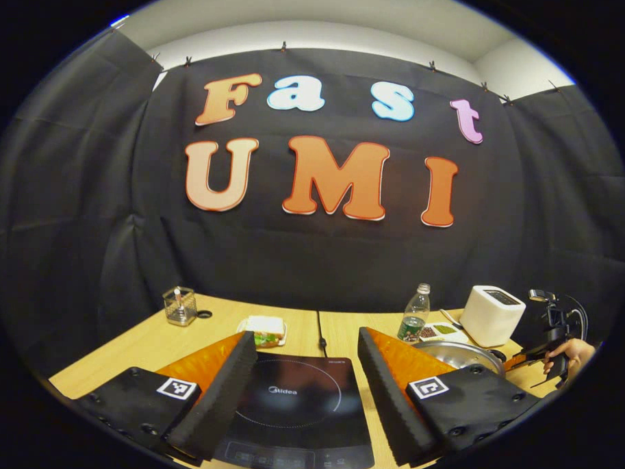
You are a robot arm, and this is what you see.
Q1. Find the distance between the spot at pixel x=285, y=334 and the camera. (Unit: centimeters) Leave out the unit.
A1. 58.0

Q2. Guess how far the spot at pixel x=456, y=176 is from the lens. (Unit: centimeters) Leave out the unit.
A2. 67.5

Q3. How much is the distance from the spot at pixel x=209, y=131 to the spot at pixel x=328, y=304 in centimeters? Leave out the unit.
A3. 94.3

Q4. Determine the distance from the spot at pixel x=149, y=343 to the spot at pixel x=257, y=280. (Unit: centimeters) Leave out the unit.
A4. 49.1

